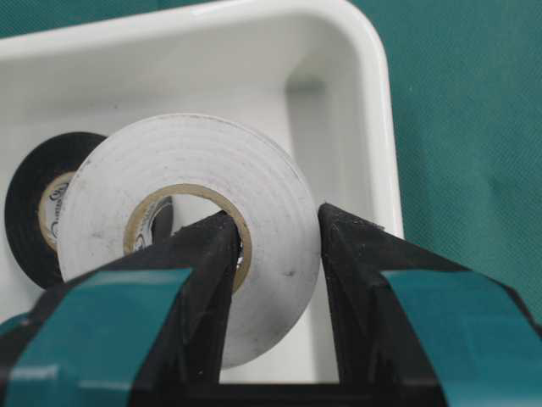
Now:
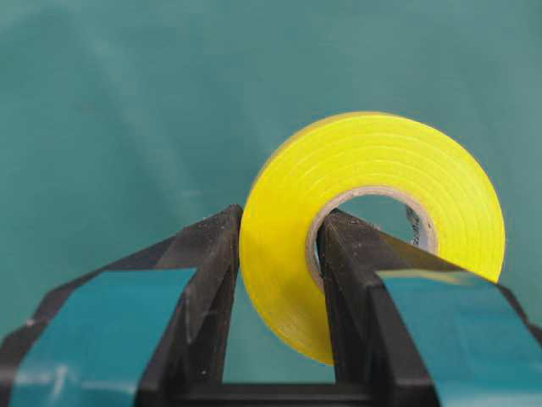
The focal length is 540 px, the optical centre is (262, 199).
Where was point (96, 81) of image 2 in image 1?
out of view
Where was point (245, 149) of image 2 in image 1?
out of view
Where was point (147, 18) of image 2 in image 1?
out of view
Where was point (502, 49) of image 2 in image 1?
out of view
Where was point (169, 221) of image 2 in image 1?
out of view
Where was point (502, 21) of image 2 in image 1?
out of view
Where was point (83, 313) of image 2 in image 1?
on the gripper
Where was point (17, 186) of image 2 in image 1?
out of view
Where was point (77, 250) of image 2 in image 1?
out of view
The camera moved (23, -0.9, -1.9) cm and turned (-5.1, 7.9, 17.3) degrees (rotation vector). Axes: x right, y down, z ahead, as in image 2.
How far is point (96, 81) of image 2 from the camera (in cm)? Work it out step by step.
Match in image 1: out of view, so can't triangulate
Depth by eye ≈ 23.9 cm
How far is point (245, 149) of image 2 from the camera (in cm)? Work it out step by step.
Match in image 1: out of view, so can't triangulate
Depth by eye ≈ 24.1 cm
